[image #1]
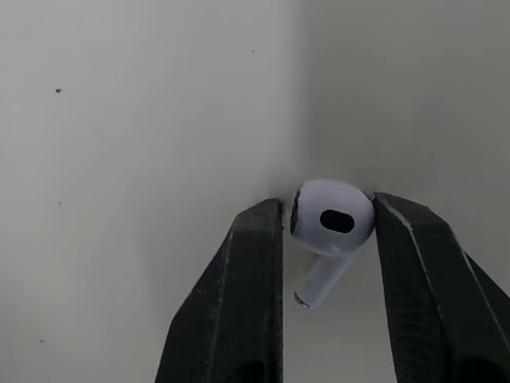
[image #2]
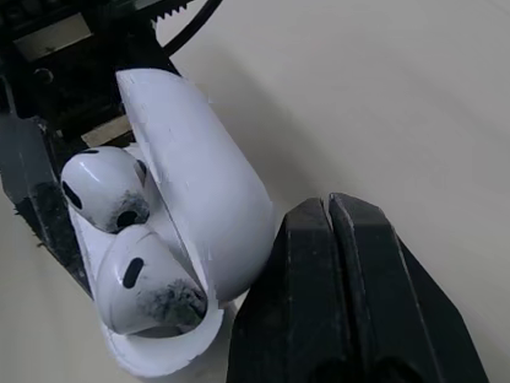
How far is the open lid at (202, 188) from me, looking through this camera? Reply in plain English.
The open lid at (202, 188) has a depth from the camera of 0.072 m.
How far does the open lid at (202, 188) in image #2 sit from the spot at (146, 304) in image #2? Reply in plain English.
distance from the spot at (146, 304) in image #2 to the open lid at (202, 188) in image #2 is roughly 0.019 m
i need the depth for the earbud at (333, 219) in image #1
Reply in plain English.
The earbud at (333, 219) in image #1 has a depth from the camera of 0.092 m.
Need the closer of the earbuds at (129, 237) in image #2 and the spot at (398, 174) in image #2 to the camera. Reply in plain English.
Checking the earbuds at (129, 237) in image #2 against the spot at (398, 174) in image #2, the one with less depth is the earbuds at (129, 237) in image #2.
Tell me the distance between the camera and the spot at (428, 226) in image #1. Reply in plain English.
From where the picture was taken, the spot at (428, 226) in image #1 is about 0.077 m away.
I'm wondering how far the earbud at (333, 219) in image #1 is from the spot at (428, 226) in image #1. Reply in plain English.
Between the spot at (428, 226) in image #1 and the earbud at (333, 219) in image #1, the distance is 0.021 m.
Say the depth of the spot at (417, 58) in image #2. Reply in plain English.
The spot at (417, 58) in image #2 is at a depth of 0.272 m.
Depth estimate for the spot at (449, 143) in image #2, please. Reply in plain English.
Judging by eye, the spot at (449, 143) in image #2 is 0.237 m from the camera.
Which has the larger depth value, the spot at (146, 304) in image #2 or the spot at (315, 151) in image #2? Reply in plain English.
Of the two, the spot at (146, 304) in image #2 and the spot at (315, 151) in image #2, the farther is the spot at (315, 151) in image #2.
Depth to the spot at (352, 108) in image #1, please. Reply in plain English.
The spot at (352, 108) in image #1 sits 0.093 m from the camera.
